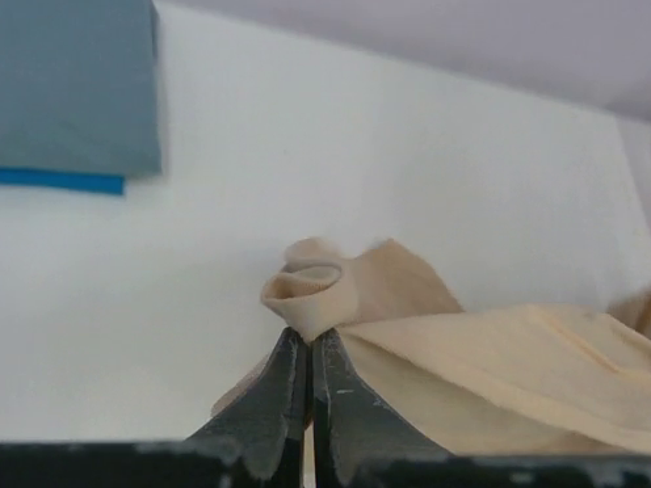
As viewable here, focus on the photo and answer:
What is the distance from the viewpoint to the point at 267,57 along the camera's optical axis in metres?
0.64

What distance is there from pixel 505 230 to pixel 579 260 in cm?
9.2

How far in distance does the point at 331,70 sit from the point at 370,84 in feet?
0.16

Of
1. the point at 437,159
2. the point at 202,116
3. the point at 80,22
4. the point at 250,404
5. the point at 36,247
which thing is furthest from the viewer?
the point at 437,159

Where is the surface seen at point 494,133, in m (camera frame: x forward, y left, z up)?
(0.689, -0.201, 0.132)

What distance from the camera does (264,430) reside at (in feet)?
0.26

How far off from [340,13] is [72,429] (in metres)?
0.52

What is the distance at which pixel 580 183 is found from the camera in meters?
0.69

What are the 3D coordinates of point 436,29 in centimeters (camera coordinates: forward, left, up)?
(68.2, -13.0, 25.2)

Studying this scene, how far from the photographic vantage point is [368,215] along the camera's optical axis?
0.58m

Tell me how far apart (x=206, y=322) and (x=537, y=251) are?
36.5cm

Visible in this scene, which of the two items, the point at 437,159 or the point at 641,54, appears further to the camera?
the point at 641,54

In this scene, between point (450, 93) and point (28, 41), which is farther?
point (450, 93)

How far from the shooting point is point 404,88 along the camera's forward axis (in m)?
0.68

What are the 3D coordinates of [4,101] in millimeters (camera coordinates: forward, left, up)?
(462, 261, 115)

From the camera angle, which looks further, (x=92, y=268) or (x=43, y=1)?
(x=43, y=1)

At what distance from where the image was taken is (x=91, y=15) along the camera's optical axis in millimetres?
525

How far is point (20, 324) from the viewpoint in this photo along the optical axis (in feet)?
1.42

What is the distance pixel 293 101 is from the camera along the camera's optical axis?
0.62m

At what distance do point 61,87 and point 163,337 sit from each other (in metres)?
0.23

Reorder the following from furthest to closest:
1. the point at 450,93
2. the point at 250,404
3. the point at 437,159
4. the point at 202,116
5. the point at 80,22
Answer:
the point at 450,93 → the point at 437,159 → the point at 202,116 → the point at 80,22 → the point at 250,404

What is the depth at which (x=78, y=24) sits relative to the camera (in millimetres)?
517

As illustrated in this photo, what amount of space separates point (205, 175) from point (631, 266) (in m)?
0.49
